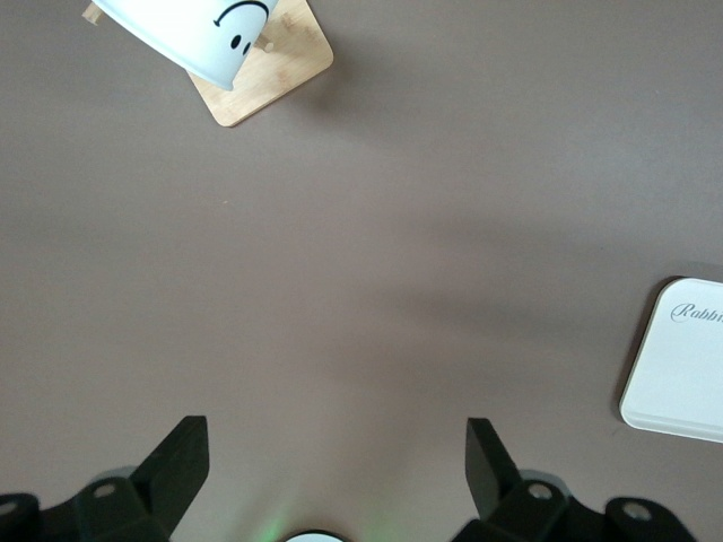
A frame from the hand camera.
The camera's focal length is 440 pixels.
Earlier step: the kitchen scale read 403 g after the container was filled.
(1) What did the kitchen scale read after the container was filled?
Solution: The kitchen scale read 403 g.
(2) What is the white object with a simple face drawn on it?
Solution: A white cup
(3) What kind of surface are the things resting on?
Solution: A plain, smooth grey-brown surface
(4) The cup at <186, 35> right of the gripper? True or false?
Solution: False
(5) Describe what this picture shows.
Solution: A robot gripper's two black fingers are over a plain grey-brown surface, with a white cup with a drawn face by a wooden stand at the top and a white rounded case at the right.
